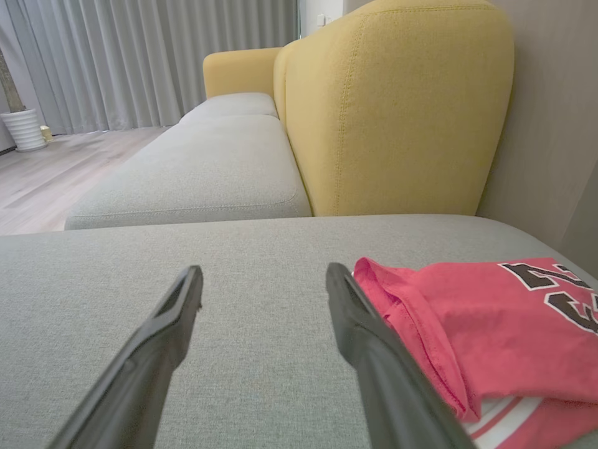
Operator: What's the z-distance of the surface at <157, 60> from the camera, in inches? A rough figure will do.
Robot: about 131 inches
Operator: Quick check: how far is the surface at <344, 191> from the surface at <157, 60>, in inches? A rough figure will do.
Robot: about 143 inches
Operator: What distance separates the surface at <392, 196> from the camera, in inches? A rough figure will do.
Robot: about 24 inches
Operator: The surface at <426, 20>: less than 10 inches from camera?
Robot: no
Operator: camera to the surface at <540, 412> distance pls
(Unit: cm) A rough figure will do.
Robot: about 20 centimetres
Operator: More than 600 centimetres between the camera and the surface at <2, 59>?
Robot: no
